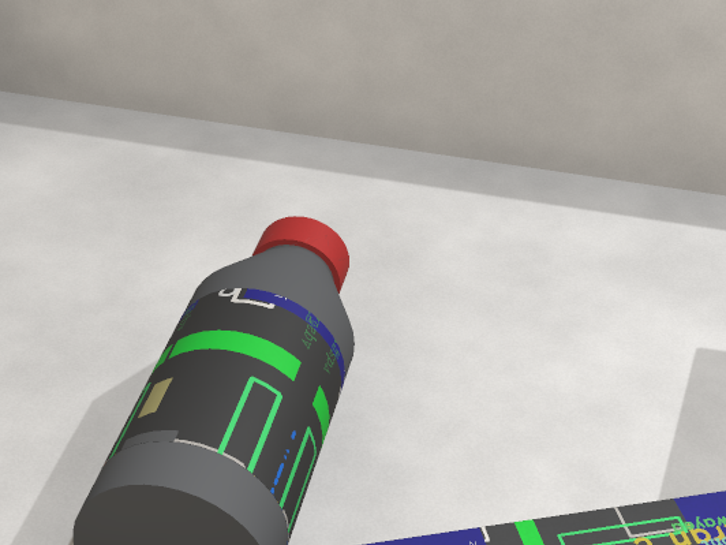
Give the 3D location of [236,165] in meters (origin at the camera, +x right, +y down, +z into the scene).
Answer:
(-0.049, -0.041, 0.528)

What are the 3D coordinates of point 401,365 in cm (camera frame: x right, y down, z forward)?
(1.2, 2.9, 43.7)

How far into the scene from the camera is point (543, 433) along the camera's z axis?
1.361 ft

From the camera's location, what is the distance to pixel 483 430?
0.41m

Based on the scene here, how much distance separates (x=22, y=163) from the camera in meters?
0.52

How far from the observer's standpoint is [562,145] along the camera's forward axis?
526mm

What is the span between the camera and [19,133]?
54.1cm

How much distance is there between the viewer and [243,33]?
527mm

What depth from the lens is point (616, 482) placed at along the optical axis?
40.0cm

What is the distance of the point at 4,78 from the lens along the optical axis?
1.848ft

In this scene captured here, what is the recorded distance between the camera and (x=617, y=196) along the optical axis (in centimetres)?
52.1

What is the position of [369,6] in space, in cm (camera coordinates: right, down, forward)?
(0.2, -9.9, 50.9)
